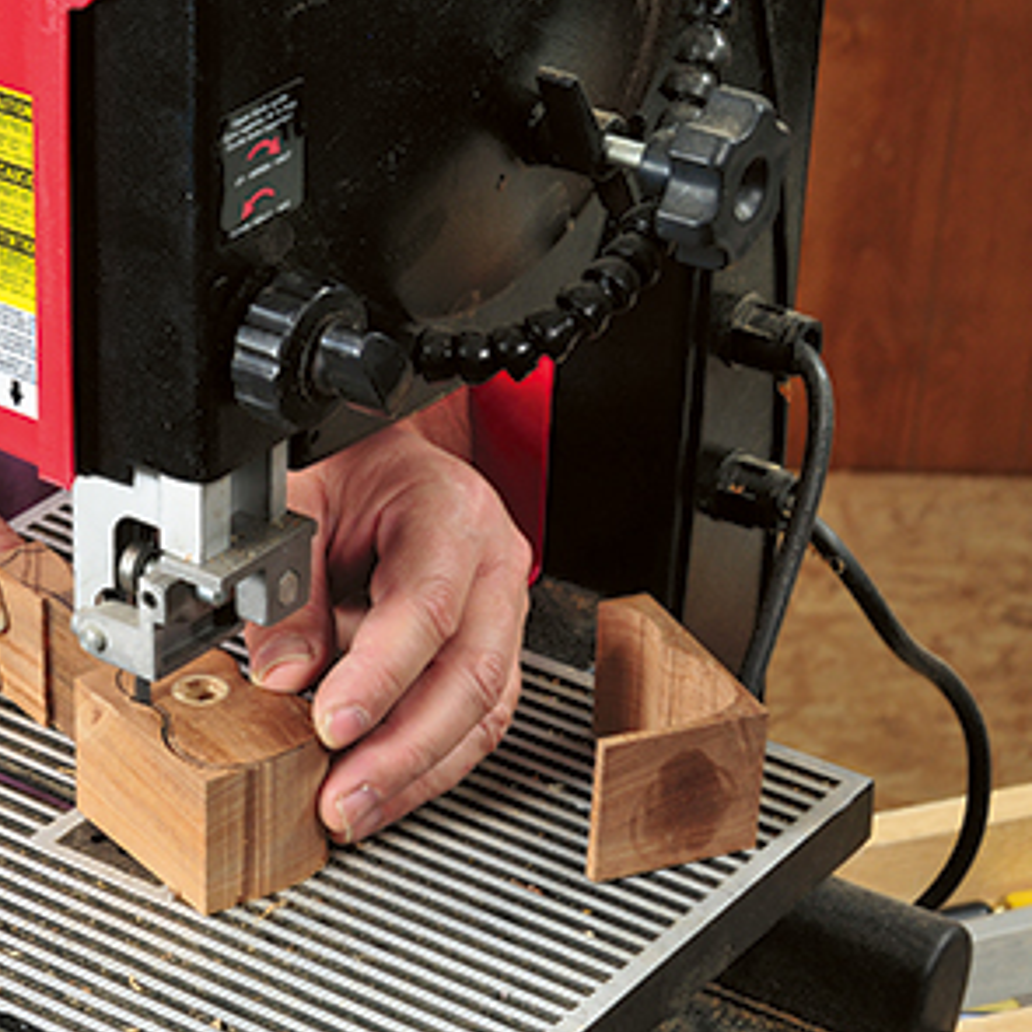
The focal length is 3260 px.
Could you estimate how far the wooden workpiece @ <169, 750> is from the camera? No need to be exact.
It's roughly 98 cm from the lens.
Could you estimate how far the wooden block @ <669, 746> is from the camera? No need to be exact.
It's roughly 98 cm from the lens.
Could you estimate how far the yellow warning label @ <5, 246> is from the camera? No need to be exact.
It's roughly 90 cm from the lens.
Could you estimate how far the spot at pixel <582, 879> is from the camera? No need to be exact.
It's roughly 100 cm from the lens.
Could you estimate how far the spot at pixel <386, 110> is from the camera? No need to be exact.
It's roughly 90 cm from the lens.
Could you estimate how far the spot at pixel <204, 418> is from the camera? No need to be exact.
It's roughly 88 cm from the lens.
